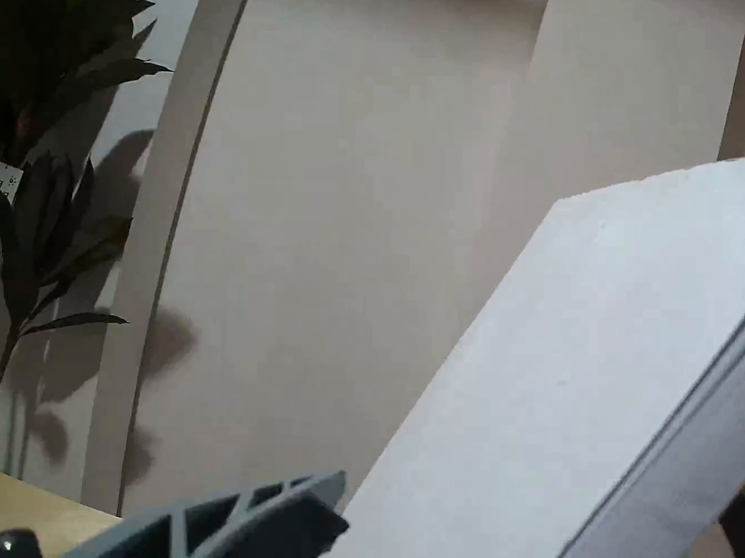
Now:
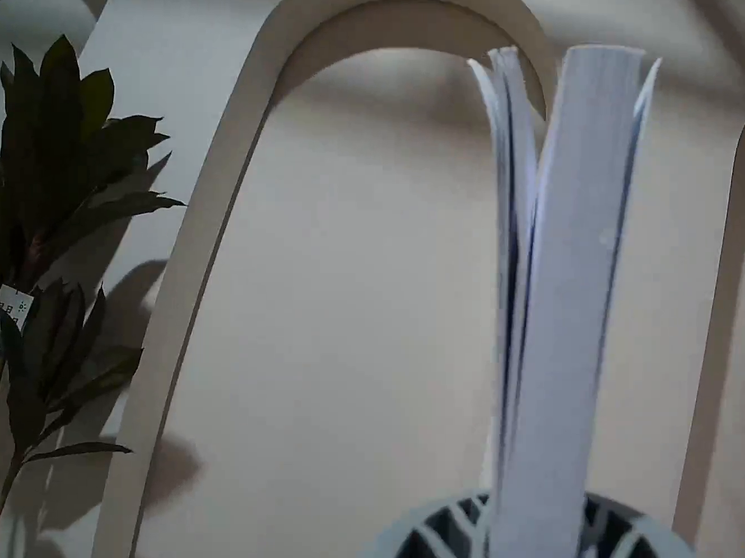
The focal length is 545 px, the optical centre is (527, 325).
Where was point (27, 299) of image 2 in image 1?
[17, 173]
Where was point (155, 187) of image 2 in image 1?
[141, 54]
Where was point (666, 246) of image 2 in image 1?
[666, 125]
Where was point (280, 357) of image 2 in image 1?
[272, 231]
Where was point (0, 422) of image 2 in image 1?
out of view
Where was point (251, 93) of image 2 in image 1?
out of view
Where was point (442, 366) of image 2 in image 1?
[433, 243]
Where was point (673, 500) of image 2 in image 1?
hidden
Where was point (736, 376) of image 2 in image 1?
hidden
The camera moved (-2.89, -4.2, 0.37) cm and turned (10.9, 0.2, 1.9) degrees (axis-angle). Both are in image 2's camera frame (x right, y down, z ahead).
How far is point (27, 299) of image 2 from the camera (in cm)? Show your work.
In image 1: (17, 173)
Lens distortion: too large to triangulate
Depth by eye ≈ 96.3 cm
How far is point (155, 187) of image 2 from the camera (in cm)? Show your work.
In image 1: (141, 54)
Lens distortion: too large to triangulate
Depth by eye ≈ 120.9 cm
